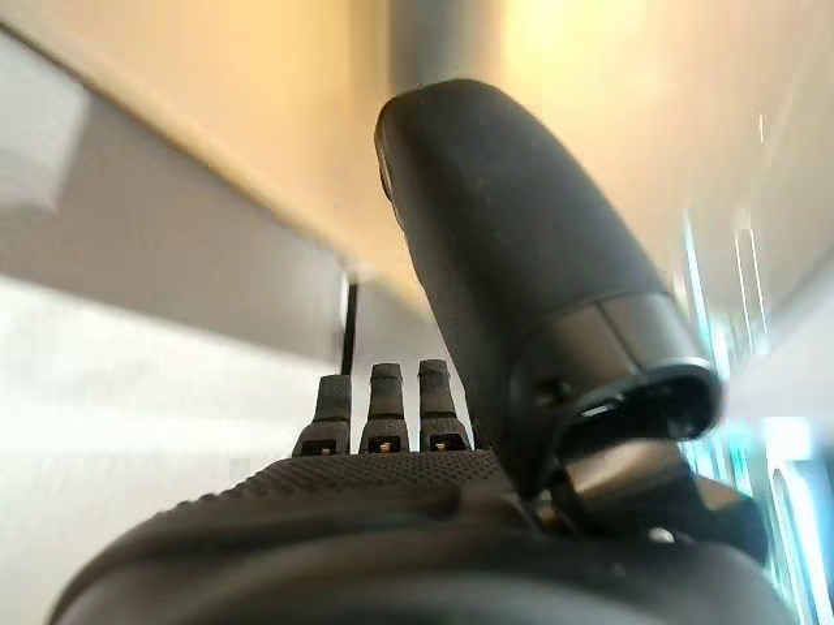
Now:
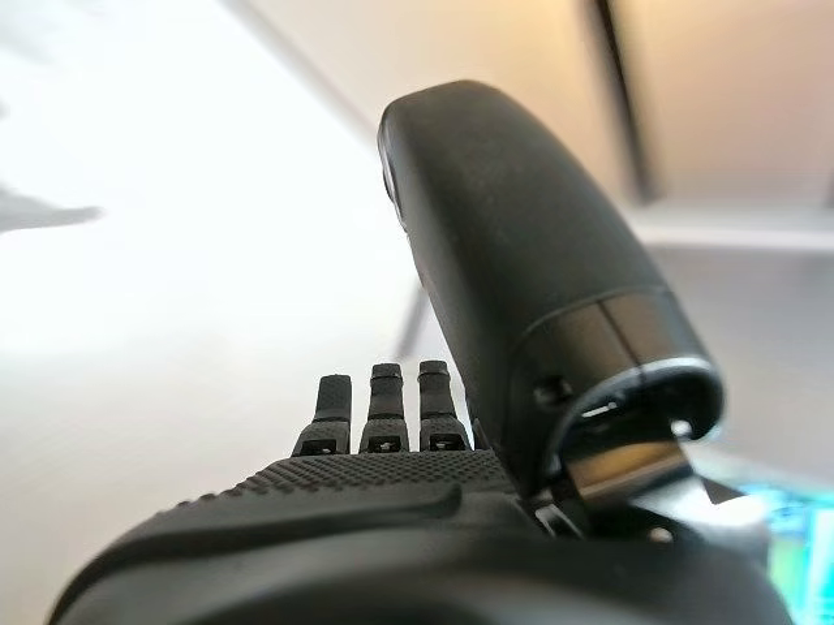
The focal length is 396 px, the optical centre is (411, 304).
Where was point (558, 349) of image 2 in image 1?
on the gripper
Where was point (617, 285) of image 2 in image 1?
on the gripper
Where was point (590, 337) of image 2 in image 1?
on the gripper
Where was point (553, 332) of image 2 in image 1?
on the gripper
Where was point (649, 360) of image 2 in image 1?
on the gripper
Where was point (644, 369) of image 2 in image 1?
on the gripper
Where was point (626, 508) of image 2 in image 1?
on the gripper
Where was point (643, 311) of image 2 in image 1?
on the gripper
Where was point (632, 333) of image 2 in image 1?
on the gripper
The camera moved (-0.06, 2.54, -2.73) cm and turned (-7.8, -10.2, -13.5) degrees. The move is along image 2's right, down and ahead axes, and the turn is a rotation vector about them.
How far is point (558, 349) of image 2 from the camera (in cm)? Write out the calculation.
Same point in image 1: it moves with the camera, so can't triangulate
Estimated depth: about 4.8 cm
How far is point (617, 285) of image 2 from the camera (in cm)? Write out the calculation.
Same point in image 1: it moves with the camera, so can't triangulate
Estimated depth: about 5.0 cm
